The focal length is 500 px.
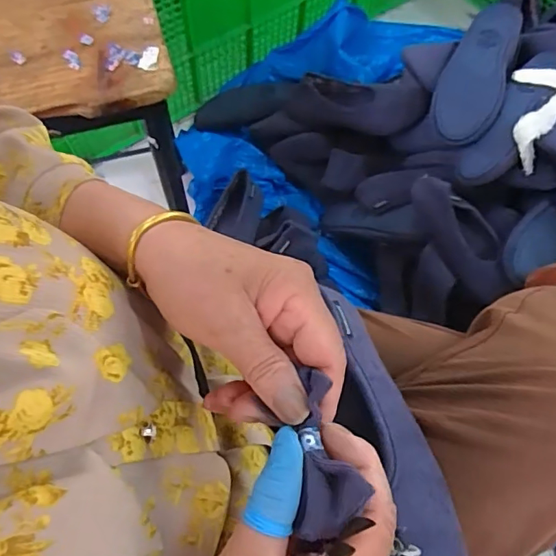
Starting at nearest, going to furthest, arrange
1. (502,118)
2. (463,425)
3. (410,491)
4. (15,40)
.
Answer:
(410,491)
(463,425)
(15,40)
(502,118)

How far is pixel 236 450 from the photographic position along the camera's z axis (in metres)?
0.326

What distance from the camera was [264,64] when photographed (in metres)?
1.169

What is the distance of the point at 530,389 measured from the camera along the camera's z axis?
0.346 metres

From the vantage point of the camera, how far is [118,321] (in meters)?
0.243

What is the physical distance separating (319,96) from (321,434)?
88.4cm

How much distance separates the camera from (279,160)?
1.063 meters

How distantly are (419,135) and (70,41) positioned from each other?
604 mm

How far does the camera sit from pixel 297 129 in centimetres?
102.4

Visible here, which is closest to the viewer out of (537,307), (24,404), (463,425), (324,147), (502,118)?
(24,404)

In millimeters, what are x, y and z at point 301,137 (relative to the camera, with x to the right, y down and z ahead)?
(44, -278, 1024)

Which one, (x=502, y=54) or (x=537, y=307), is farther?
(x=502, y=54)

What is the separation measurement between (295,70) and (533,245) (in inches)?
25.54

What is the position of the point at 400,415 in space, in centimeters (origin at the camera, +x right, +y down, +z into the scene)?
(8.5, 9.7, 35.1)

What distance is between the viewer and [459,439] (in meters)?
0.342

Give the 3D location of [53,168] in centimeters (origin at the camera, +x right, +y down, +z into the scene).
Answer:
(-13.7, -6.6, 30.3)

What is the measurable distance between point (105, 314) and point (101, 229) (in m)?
0.064

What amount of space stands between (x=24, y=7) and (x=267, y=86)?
627mm

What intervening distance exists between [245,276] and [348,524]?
11.5 cm

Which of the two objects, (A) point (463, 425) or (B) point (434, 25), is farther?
(B) point (434, 25)

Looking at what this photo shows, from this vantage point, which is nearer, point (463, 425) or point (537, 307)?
point (463, 425)

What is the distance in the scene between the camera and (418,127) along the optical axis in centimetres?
91.8

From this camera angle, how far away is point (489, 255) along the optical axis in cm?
82.5
